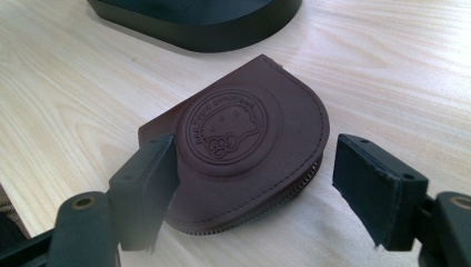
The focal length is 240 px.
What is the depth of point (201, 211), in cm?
12.1
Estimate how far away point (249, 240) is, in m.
0.133
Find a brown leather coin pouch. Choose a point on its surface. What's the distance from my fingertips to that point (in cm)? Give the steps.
Where the fingertips would meet: pixel (254, 147), depth ≈ 11.2 cm
Brown leather coin pouch: pixel (249, 127), depth ≈ 13.5 cm
Ahead = object depth - fingertip depth = 13.5 - 11.2 = 2.3 cm
Right of the fingertips ≈ -0.1 cm
Down from the fingertips ≈ -1.0 cm
Total distance = √(ahead² + right² + down²) = √(2.3² + (-0.1)² + (-1.0)²) = 2.5 cm
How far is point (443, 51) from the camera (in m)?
0.171
